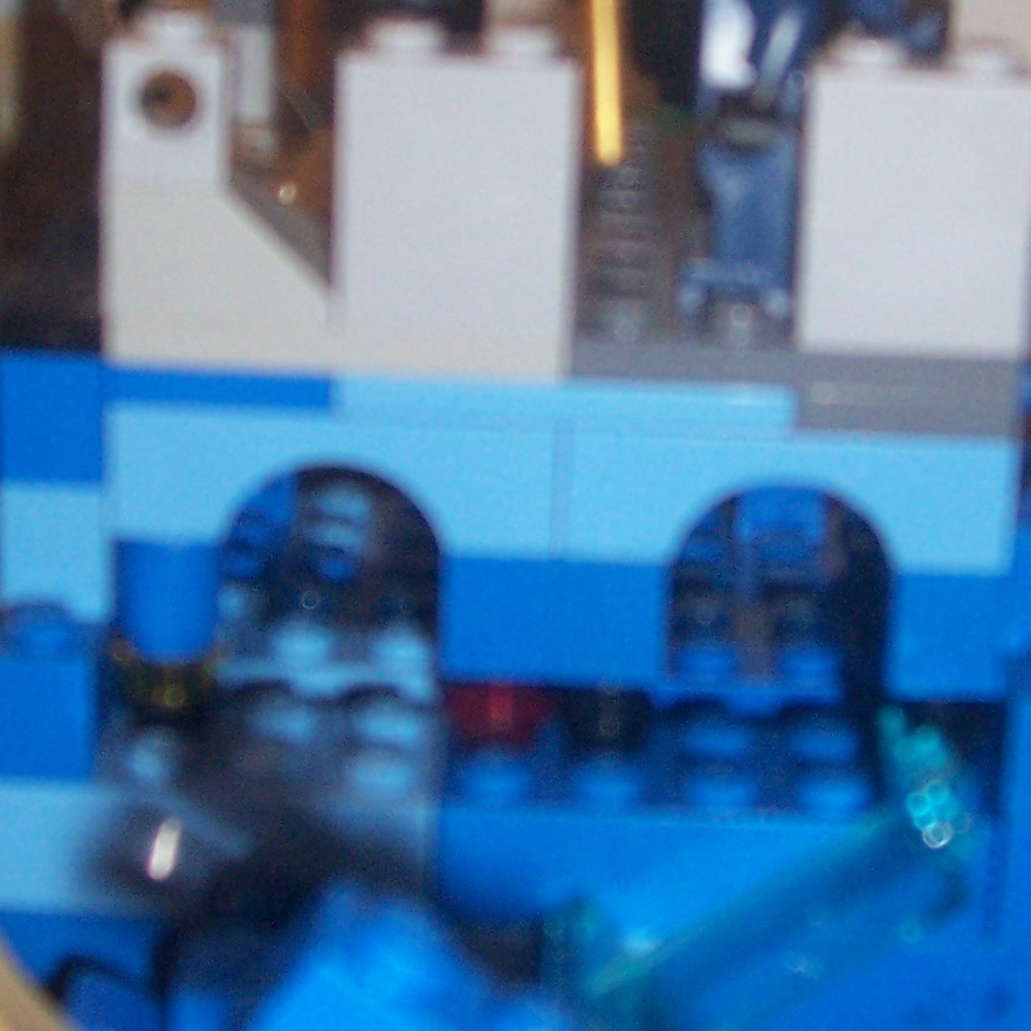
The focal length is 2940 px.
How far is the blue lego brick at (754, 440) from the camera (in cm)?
21.1
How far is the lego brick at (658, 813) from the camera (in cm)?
21.4
